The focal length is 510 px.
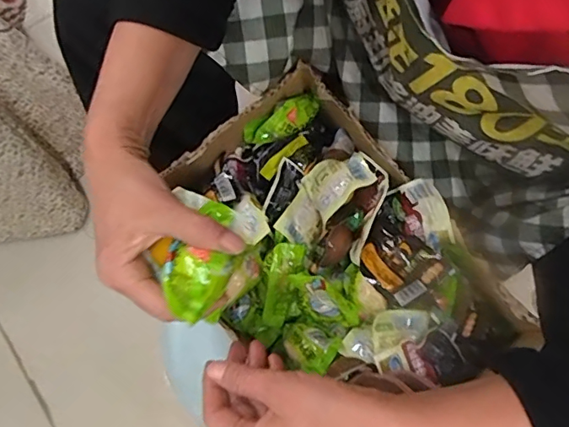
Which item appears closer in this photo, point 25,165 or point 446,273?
point 446,273

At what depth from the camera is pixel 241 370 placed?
0.325 meters

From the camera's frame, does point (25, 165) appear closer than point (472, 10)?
No

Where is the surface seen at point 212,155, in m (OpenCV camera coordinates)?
(-0.070, -0.056, 0.504)

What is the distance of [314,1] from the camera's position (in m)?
0.446

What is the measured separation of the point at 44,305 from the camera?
0.856 m

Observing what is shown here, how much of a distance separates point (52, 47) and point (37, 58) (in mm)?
389

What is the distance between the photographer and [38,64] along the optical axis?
2.051 feet

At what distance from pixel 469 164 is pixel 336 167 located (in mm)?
120

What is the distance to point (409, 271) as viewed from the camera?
1.461 ft

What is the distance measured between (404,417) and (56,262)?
0.745 meters

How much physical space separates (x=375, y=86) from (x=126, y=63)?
230 millimetres

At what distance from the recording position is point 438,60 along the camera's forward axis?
1.221 ft

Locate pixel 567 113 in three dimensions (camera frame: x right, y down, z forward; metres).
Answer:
(0.146, -0.052, 0.259)

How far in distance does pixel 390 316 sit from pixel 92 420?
57.5 centimetres

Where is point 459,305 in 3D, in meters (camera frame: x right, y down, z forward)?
(0.156, 0.081, 0.451)

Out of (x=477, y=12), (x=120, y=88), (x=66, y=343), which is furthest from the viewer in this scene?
(x=66, y=343)

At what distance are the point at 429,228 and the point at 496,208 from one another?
9.7 centimetres

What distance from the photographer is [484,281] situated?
44.2cm

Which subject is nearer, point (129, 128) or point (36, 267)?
point (129, 128)

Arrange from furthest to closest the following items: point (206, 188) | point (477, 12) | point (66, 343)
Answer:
point (66, 343)
point (206, 188)
point (477, 12)

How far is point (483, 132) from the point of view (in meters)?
0.400

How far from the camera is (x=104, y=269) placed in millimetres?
322
